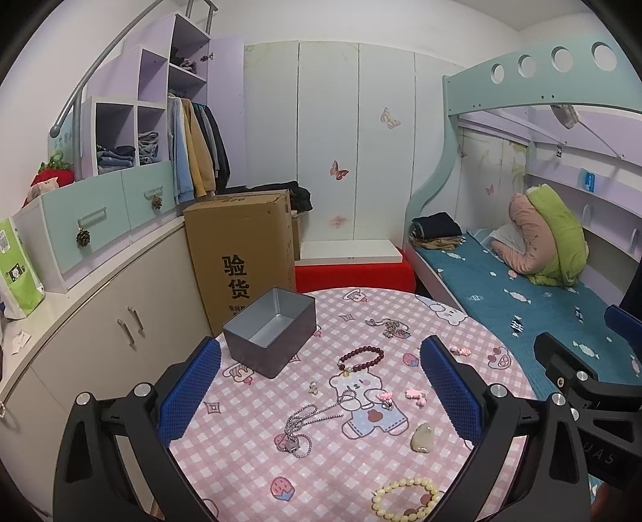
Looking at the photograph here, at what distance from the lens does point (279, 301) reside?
472 millimetres

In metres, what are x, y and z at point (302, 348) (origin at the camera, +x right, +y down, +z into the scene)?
(-0.034, 0.133, 0.403)

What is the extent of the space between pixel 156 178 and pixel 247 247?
528 millimetres

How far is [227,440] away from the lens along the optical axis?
0.793 ft

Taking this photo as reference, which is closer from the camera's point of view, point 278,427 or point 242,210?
point 278,427

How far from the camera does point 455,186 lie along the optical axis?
1573 millimetres

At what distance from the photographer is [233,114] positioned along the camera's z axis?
128.0 centimetres

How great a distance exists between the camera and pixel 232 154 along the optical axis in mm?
1399

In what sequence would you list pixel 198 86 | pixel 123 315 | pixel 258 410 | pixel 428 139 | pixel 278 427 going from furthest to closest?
pixel 428 139
pixel 198 86
pixel 123 315
pixel 258 410
pixel 278 427

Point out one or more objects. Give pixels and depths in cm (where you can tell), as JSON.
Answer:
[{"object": "open grey tin box", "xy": [273, 333]}, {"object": "dark red bead bracelet", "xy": [361, 357]}, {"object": "silver chain necklace", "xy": [305, 422]}, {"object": "cream bead bracelet", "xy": [405, 500]}, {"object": "round checked table", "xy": [462, 321], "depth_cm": 44.0}]

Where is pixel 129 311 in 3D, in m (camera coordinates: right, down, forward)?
(-0.616, 0.135, 0.604)

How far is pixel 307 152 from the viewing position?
1.489 meters

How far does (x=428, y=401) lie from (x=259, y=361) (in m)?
0.249

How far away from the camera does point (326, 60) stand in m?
1.192

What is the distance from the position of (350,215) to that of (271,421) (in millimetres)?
1545

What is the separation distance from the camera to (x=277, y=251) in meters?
1.023

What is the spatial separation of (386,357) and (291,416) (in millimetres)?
178

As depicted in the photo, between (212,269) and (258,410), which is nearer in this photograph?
(258,410)
